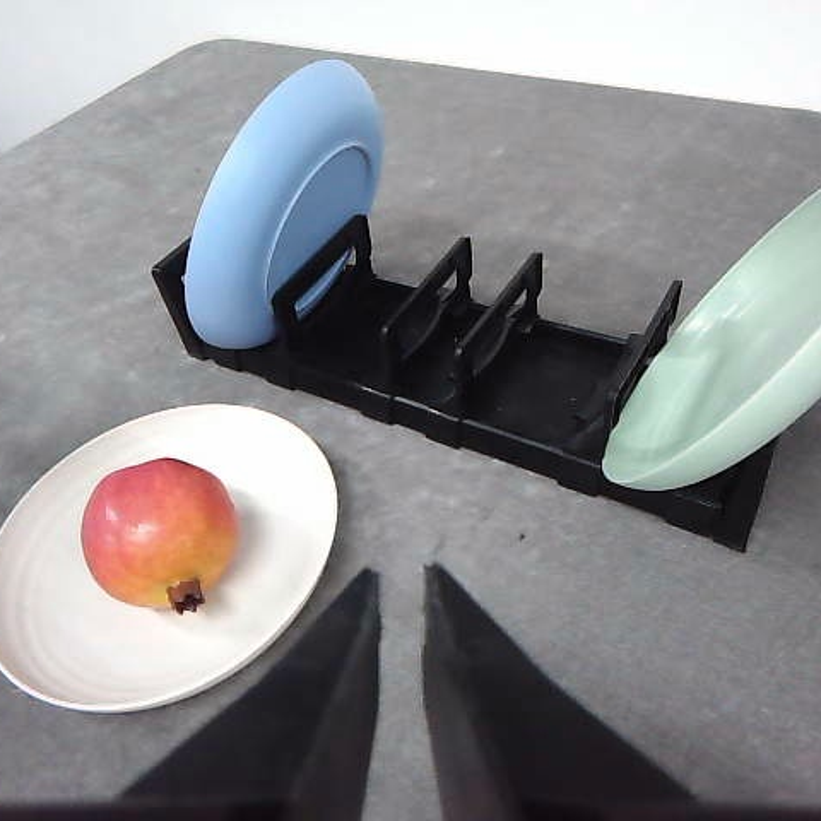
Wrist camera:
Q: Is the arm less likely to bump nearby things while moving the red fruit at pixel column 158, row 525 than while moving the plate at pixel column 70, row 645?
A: yes
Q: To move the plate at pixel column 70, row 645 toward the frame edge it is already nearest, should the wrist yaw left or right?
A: right
